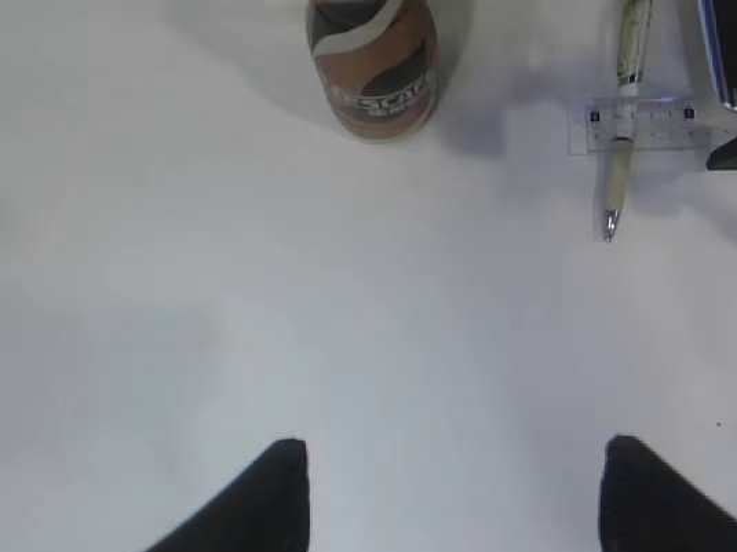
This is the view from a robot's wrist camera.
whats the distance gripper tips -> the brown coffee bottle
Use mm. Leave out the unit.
202
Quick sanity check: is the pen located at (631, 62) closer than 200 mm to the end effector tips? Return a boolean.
false
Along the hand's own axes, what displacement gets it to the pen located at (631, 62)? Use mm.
98 to the right, then 65 up, then 289 forward
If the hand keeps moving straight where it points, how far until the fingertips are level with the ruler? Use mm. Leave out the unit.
278
